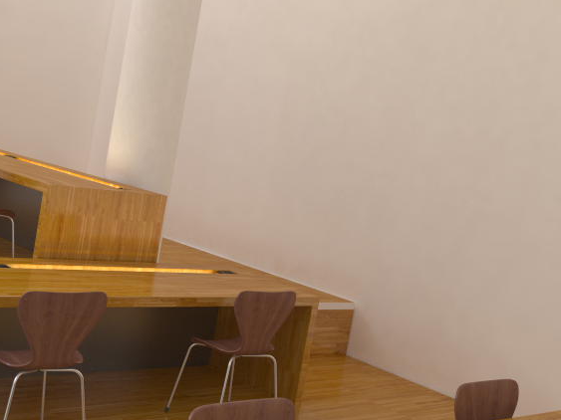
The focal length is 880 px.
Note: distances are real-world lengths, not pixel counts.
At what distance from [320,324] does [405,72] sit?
1806 millimetres

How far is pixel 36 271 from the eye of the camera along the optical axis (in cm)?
408

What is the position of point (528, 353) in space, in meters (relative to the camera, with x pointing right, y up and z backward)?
(1.44, -0.83, -5.29)

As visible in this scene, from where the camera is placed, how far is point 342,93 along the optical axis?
6.43 m

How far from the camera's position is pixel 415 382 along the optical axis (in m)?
5.84

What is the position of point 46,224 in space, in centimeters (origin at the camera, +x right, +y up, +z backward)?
(-119, -7, -442)

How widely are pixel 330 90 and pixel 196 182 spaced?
5.32 ft

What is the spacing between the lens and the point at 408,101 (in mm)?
6015

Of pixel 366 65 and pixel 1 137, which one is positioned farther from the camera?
pixel 1 137

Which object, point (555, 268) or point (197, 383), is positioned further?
point (555, 268)

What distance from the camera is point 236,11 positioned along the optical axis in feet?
24.0

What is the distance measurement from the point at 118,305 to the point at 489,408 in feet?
5.32

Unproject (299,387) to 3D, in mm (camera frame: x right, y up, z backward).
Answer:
(98, -952, -4801)

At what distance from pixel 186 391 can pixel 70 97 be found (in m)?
4.58

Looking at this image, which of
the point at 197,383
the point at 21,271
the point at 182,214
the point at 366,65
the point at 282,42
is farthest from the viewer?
the point at 182,214

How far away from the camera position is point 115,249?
475 cm

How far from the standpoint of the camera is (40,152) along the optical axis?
329 inches

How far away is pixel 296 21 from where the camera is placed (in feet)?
22.4

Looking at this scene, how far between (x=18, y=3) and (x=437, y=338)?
4.88m

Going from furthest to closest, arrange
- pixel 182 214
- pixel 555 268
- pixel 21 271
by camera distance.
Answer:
pixel 182 214 > pixel 555 268 > pixel 21 271

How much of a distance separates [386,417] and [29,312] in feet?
7.82

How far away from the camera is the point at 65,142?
854cm

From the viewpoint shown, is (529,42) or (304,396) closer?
(304,396)
